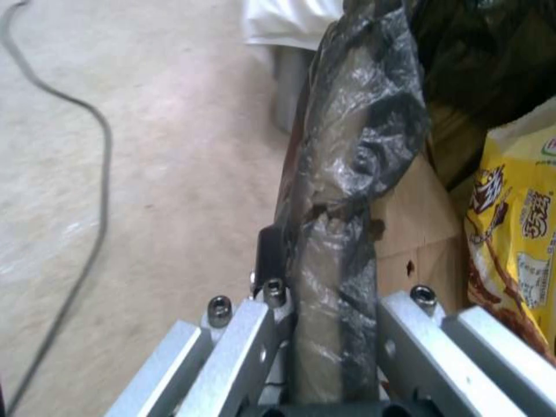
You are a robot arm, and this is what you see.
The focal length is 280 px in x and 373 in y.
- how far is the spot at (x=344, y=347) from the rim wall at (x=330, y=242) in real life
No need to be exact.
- 3 cm
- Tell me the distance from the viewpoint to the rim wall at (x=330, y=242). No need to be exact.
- 10 cm
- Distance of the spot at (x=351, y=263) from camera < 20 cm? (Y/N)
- Y
